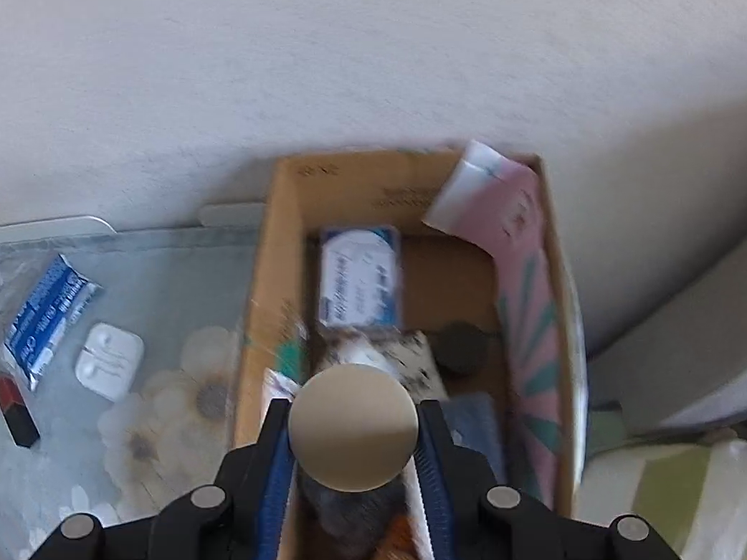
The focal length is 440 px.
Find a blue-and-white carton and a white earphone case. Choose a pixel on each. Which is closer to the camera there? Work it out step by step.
Blue-and-white carton: at (360, 278), depth ≈ 29.5 cm
White earphone case: at (109, 351), depth ≈ 33.5 cm
Depths: 29.5 < 33.5
Closer to the camera: blue-and-white carton
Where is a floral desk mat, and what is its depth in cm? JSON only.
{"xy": [179, 271], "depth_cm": 35.8}
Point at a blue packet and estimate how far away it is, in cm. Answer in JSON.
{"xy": [50, 314], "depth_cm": 33.9}
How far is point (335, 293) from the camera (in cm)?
29.2
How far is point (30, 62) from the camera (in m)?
0.21
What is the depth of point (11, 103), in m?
0.24
